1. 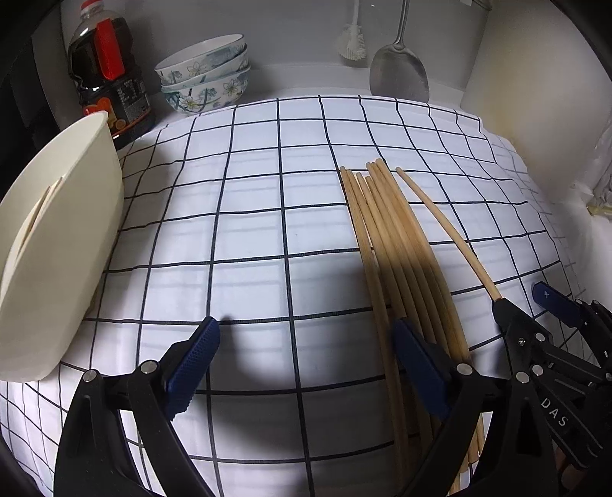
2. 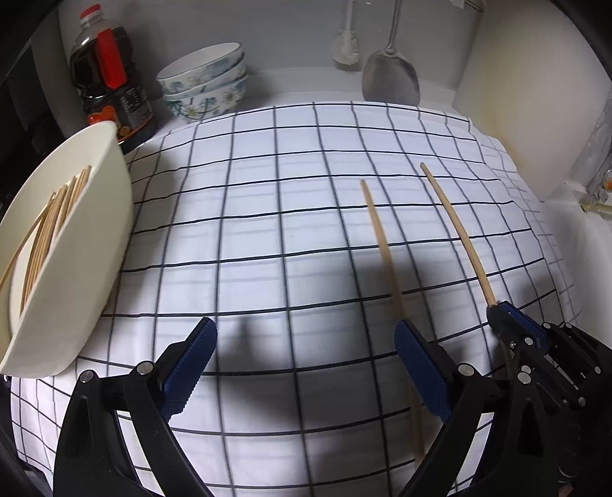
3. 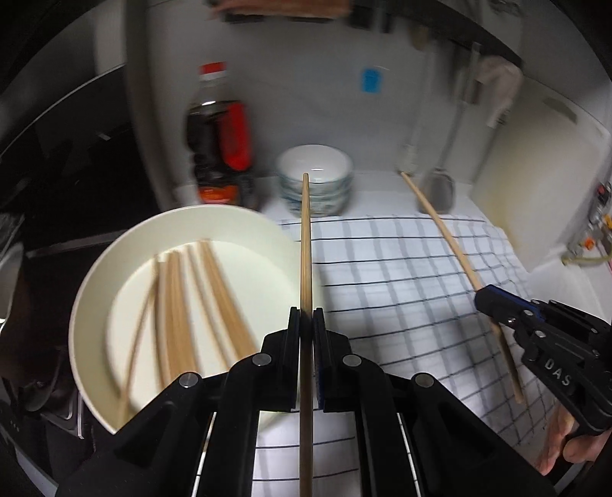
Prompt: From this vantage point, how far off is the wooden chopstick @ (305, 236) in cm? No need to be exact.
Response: 15 cm

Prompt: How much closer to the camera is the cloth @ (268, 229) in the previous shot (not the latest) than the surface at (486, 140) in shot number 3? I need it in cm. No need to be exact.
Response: 22 cm

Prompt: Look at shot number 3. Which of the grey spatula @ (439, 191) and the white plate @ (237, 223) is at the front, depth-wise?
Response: the white plate

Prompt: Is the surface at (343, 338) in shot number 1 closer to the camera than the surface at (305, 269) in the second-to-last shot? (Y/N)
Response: Y

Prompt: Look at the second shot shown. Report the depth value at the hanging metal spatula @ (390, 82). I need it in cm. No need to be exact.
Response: 24 cm

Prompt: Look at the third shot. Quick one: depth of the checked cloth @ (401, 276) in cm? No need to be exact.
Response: 33 cm

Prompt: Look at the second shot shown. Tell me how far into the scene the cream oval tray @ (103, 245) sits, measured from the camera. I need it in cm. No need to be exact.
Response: 12 cm

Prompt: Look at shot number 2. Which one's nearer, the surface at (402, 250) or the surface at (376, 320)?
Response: the surface at (376, 320)

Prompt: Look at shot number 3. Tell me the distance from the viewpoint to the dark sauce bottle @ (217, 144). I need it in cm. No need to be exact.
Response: 27 cm

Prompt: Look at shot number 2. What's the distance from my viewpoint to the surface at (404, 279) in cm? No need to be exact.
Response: 16 cm

